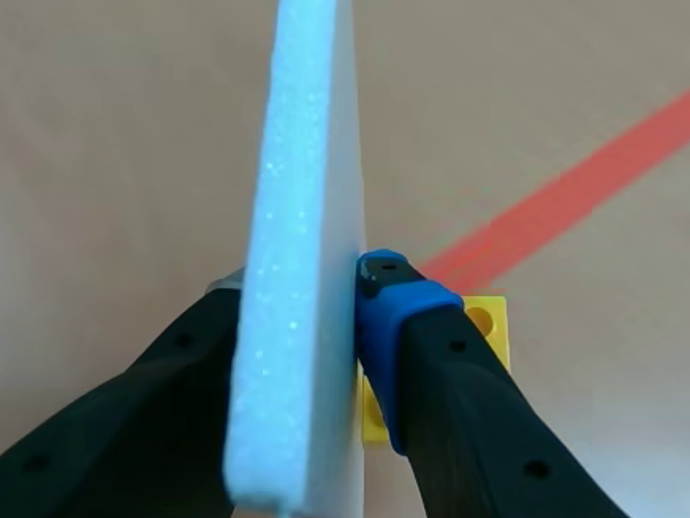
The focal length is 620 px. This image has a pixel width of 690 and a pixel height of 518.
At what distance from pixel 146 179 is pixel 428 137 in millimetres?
120

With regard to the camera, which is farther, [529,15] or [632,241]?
[529,15]

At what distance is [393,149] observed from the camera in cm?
27.0

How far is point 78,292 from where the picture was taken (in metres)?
0.232

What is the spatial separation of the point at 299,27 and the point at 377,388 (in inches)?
2.48

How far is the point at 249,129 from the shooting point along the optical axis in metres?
0.274

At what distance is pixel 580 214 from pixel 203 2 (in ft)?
0.694

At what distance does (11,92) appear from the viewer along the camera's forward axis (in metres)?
0.281

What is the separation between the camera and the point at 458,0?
324 millimetres

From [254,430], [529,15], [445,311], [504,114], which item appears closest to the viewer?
[254,430]

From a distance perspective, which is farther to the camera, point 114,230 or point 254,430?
point 114,230

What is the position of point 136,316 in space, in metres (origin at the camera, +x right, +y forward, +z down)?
(-0.074, 0.227, 0.020)

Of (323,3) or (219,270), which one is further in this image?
(219,270)

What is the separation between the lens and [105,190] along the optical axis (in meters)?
0.255

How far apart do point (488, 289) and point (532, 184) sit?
5.7 cm

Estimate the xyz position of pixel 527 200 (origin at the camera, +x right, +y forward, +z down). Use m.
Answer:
(0.078, 0.258, -0.025)

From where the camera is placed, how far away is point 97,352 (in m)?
0.220

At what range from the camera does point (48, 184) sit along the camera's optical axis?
0.256 metres

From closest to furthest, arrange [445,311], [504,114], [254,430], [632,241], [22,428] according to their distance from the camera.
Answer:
1. [254,430]
2. [445,311]
3. [22,428]
4. [632,241]
5. [504,114]

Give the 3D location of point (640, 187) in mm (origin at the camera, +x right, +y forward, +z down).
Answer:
(130, 263, -32)

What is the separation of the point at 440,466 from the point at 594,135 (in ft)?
0.774

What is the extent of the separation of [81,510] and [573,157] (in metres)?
0.253

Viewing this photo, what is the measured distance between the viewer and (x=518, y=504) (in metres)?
0.059
